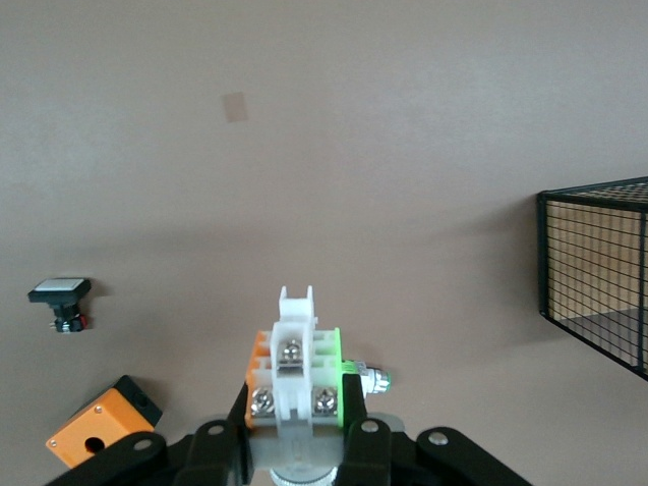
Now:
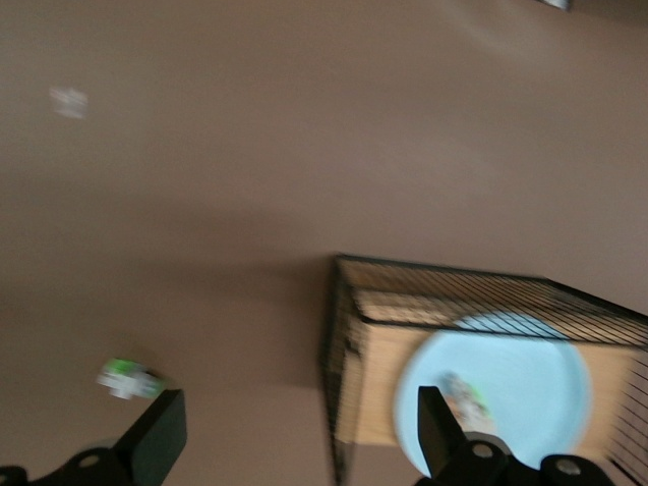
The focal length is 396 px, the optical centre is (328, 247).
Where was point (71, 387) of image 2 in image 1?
hidden
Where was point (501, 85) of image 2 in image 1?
out of view
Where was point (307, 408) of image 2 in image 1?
[537, 362]
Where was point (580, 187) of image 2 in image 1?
out of view
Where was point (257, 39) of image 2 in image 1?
out of view
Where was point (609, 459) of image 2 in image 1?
out of view
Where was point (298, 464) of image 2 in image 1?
[537, 422]
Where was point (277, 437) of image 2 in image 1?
[510, 400]
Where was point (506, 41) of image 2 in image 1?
out of view
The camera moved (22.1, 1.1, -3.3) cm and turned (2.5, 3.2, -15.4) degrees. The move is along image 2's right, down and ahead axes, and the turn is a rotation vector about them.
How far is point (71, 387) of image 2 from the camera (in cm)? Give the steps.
Same point in image 1: hidden, so can't triangulate
Depth by eye ≈ 52.5 cm
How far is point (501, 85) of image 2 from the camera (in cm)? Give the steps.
Same point in image 1: out of view, so can't triangulate
Depth by eye ≈ 48.6 cm
